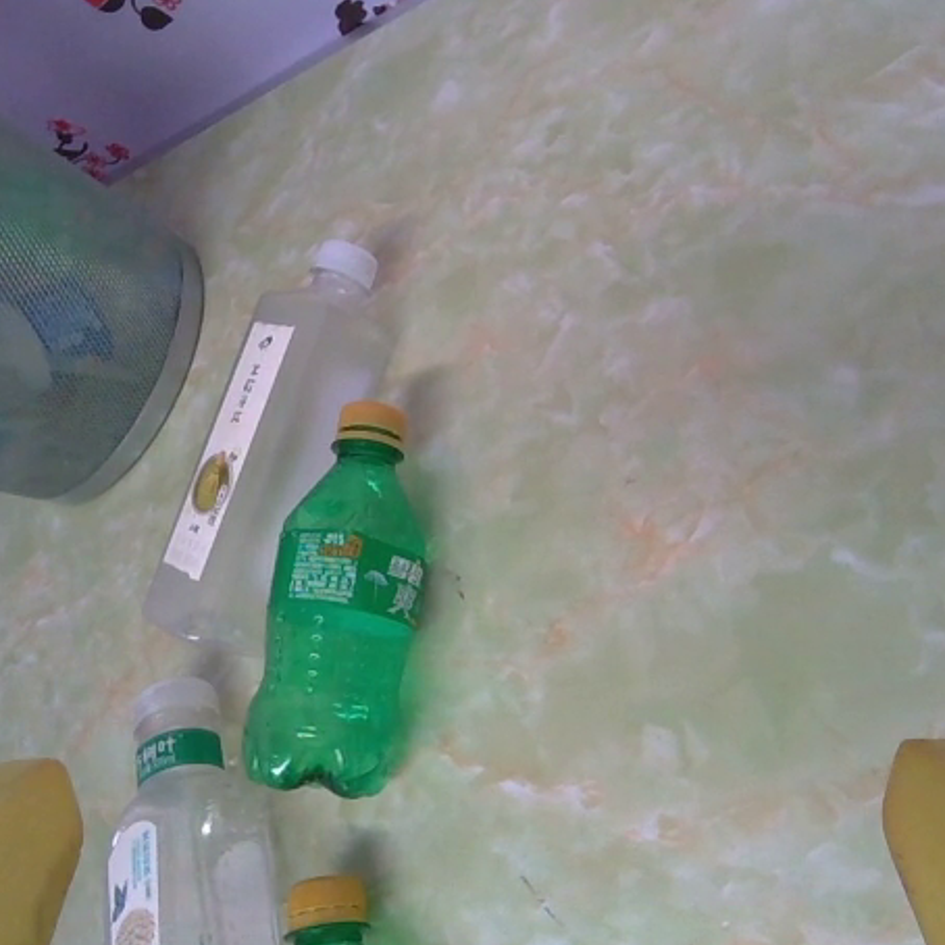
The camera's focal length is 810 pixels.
**Suppose the white-capped bottle seen at <317, 348> stays put and the gripper edges left from the camera's view. Does the gap between them shrink?**
yes

**Which way should a virtual pan shift the view, right or left, so that the white-capped bottle seen at <317, 348> drifts toward the edge?**
right

